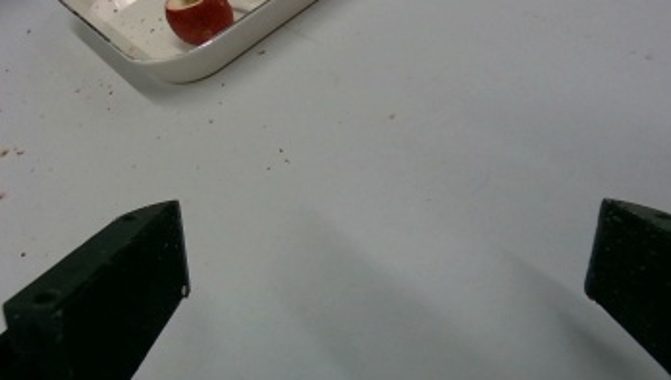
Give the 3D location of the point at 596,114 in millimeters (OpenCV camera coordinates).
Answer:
(89, -26, 140)

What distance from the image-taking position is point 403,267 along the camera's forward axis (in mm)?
124

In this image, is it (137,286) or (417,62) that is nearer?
(137,286)

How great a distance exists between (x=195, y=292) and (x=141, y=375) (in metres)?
0.027

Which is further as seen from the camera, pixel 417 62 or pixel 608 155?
pixel 417 62

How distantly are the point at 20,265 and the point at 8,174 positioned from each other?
55 millimetres

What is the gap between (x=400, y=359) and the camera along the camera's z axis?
10.9 cm

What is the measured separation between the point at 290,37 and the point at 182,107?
0.061 metres

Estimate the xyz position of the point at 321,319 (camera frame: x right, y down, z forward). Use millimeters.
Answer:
(-4, 37, 120)

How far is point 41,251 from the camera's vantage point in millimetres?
157

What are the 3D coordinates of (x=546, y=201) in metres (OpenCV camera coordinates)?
(0.065, 0.003, 0.126)

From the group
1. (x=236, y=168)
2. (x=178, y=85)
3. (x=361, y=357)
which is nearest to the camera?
(x=361, y=357)

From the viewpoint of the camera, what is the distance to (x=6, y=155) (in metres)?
0.196

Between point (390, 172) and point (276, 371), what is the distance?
7.2cm

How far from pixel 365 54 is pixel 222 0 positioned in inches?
2.98

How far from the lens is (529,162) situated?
0.135 metres

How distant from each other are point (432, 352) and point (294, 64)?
0.446 ft

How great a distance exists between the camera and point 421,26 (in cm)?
18.8

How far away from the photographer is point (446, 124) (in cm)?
15.2

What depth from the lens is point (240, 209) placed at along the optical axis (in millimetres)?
149

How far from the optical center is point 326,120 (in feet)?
0.543

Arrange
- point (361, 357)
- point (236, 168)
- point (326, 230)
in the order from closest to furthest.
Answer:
point (361, 357) < point (326, 230) < point (236, 168)
